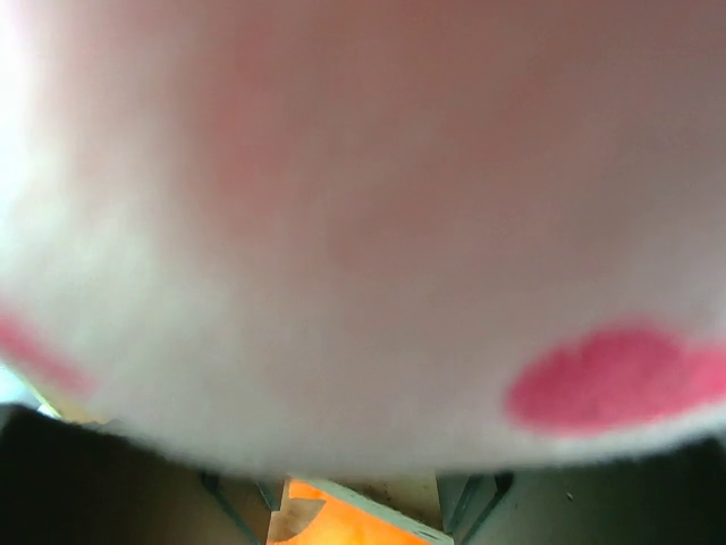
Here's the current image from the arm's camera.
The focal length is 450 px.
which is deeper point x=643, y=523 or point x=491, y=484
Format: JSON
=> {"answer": "point x=491, y=484"}
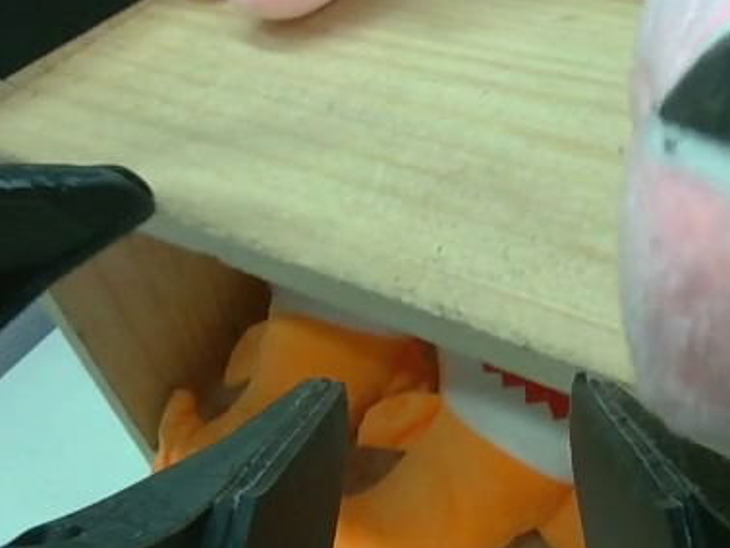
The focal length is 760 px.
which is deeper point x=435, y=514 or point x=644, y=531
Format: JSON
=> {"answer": "point x=435, y=514"}
